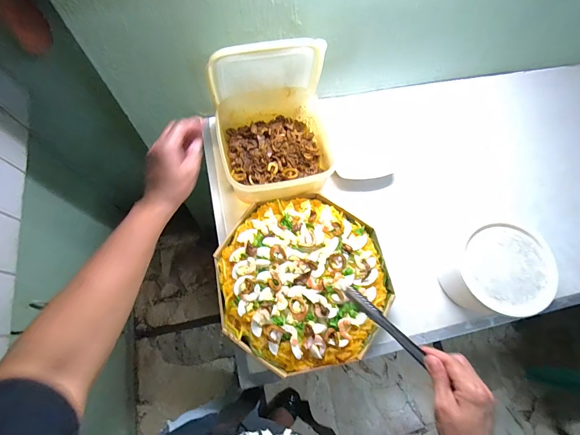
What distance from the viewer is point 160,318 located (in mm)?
1212

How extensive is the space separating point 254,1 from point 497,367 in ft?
4.65

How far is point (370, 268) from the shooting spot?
546 millimetres

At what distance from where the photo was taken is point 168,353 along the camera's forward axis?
1187mm

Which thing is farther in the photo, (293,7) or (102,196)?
(102,196)

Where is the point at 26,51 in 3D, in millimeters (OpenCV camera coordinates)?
(-552, -349, 646)

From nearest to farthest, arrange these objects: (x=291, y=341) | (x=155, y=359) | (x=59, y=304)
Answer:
(x=59, y=304), (x=291, y=341), (x=155, y=359)

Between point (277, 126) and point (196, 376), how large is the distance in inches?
40.65

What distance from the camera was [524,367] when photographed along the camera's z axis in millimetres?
1183

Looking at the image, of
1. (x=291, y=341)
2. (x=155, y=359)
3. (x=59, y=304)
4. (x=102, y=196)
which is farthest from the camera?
(x=155, y=359)

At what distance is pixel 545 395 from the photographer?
1.21 m

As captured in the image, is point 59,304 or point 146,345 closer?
point 59,304

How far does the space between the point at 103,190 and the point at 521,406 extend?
1696 mm

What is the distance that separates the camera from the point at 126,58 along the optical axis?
542 mm

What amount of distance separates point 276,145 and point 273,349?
39.0 cm

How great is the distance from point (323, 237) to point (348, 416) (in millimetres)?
873

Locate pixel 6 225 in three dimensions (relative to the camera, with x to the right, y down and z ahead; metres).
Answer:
(-0.525, 0.016, 0.570)

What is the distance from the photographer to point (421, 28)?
0.70 meters

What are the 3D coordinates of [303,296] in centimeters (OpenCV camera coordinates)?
(2.3, 13.6, 53.1)

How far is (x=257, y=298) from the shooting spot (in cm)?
52.5

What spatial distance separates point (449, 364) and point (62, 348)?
414 millimetres

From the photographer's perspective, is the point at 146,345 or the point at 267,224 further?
the point at 146,345

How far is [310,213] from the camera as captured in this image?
58.3 centimetres
